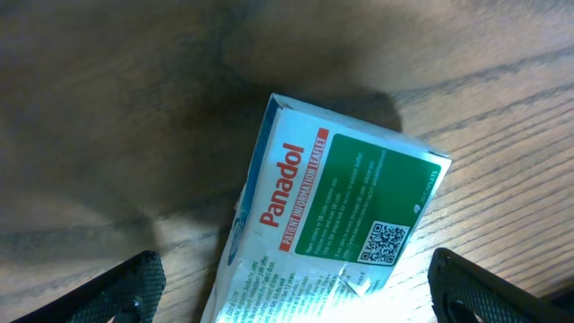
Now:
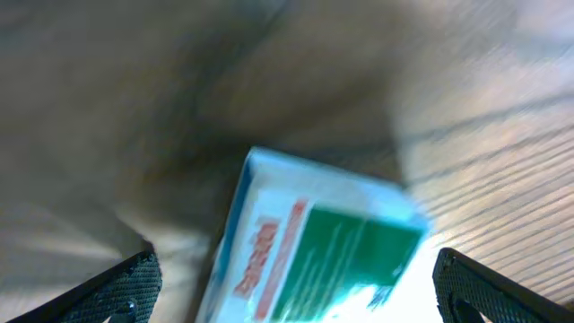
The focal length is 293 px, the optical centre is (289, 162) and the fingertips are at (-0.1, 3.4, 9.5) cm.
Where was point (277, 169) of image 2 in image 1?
[299, 106]
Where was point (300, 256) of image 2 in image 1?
[325, 182]
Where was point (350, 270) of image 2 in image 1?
[373, 200]
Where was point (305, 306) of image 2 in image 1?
[328, 241]
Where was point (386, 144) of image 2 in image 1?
[399, 95]
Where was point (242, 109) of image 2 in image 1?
[264, 55]
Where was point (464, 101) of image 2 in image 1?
[476, 51]
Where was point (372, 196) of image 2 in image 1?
[390, 134]
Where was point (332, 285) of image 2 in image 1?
[354, 219]
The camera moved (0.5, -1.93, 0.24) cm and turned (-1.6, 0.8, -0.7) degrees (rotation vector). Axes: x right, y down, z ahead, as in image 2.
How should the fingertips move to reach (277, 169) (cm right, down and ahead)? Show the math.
Match in image 1: (299, 106)
Lens distortion: small
Corrected for the turn = (299, 106) rotated by (1.6, -0.8, 0.7) degrees = (296, 98)
Shift in y = 98 - 169 = -71 px
Pixels from centre = 98 - 162 = -64 px
Depth = (focal length · move down - pixels from centre · move ahead) / shift = (293 · (-1.93) - (-64) · 0.24) / (-71) = (-565.49 - (-15.36)) / (-71) = -550.13 / (-71) = 7.7 cm
Right of the camera = (x - centre x) · depth / focal length = (277 - 289) · 7.7 / 293 = -0.3 cm
Down from the camera = (y - centre y) · depth / focal length = (169 - 162) · 7.7 / 293 = 0.2 cm
From the fingertips = (right, down, depth) - fingertips = (-0.3, 0.2, 7.7) - (-0.1, 3.4, 9.5) = (-0.2, -3.2, -1.8) cm
If I closed now, would that point be between the fingertips? no
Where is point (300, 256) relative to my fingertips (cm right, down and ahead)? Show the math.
Match in image 1: (325, 182)
Lens distortion: small
Corrected for the turn = (325, 182) rotated by (1.6, -0.8, 0.7) degrees = (321, 174)
Shift in y = 174 - 256 = -82 px
Pixels from centre = 174 - 162 = 12 px
Depth = (focal length · move down - pixels from centre · move ahead) / shift = (293 · (-1.93) - 12 · 0.24) / (-82) = (-565.49 - 2.88) / (-82) = -568.37 / (-82) = 6.9 cm
Right of the camera = (x - centre x) · depth / focal length = (300 - 289) · 6.9 / 293 = 0.3 cm
Down from the camera = (y - centre y) · depth / focal length = (256 - 162) · 6.9 / 293 = 2.2 cm
From the fingertips = (right, down, depth) - fingertips = (0.3, 2.2, 6.9) - (-0.1, 3.4, 9.5) = (0.4, -1.2, -2.6) cm
If I closed now, would that point be between the fingertips? no
